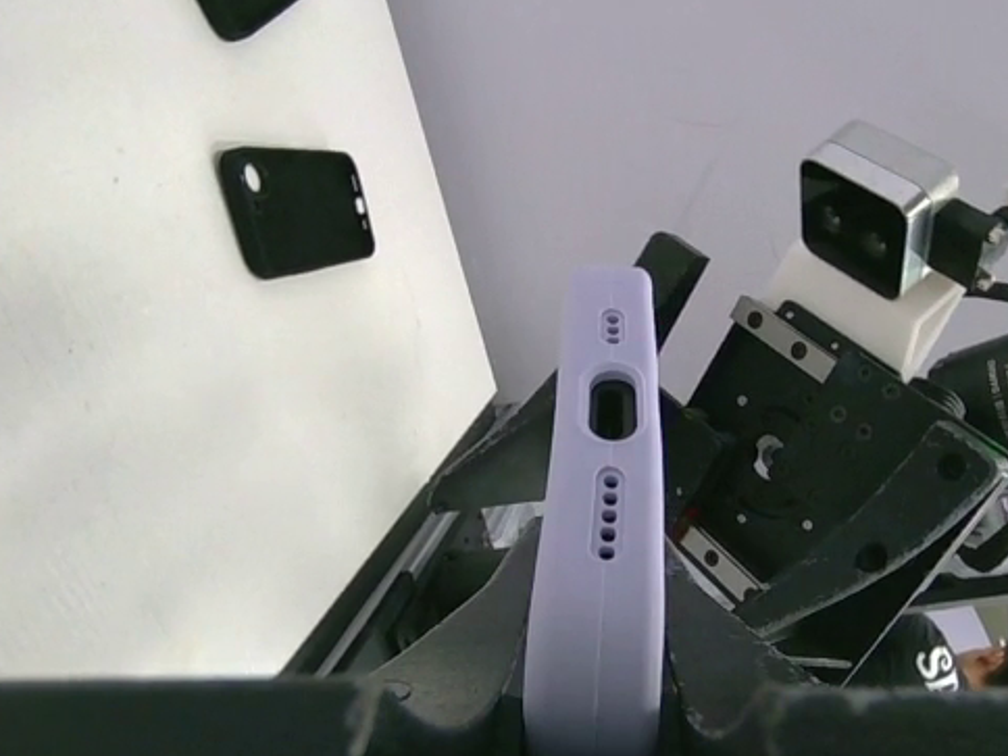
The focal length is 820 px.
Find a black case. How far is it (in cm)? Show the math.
Pixel: (298, 225)
Edge pixels: (282, 149), (311, 269)
Apparent size = sqrt((311 - 282)^2 + (269 - 149)^2) = 123 px
Physical size ≈ 7.3 cm
Depth = focal length * physical size / apparent size = 820 * 7.3 / 123 = 48.7 cm
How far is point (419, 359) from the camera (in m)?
0.671
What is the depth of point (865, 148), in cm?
23.6
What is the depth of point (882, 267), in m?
0.243
